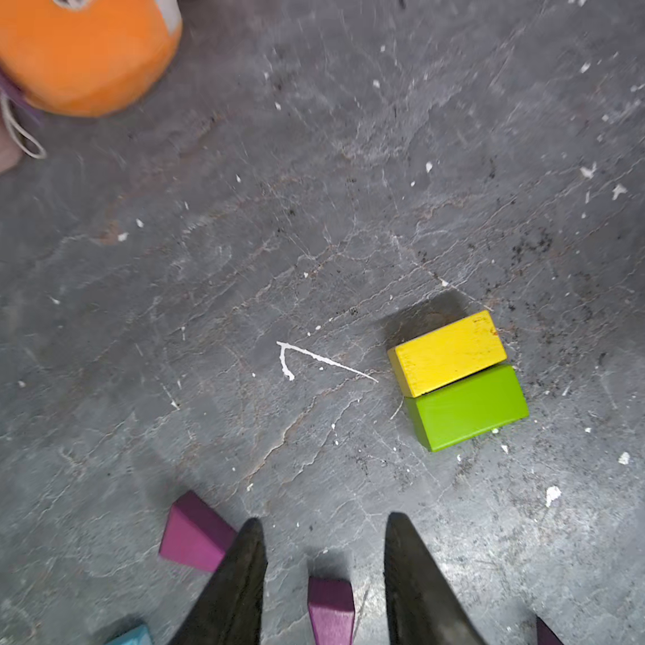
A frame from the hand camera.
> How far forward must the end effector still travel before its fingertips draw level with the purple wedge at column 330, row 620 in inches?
Approximately 2.0 inches.
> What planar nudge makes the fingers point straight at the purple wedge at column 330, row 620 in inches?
Right 0.1 inches, down 5.2 inches.
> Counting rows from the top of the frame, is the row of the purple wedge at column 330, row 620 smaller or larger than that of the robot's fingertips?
Larger.
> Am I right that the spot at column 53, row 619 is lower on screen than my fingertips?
Yes.
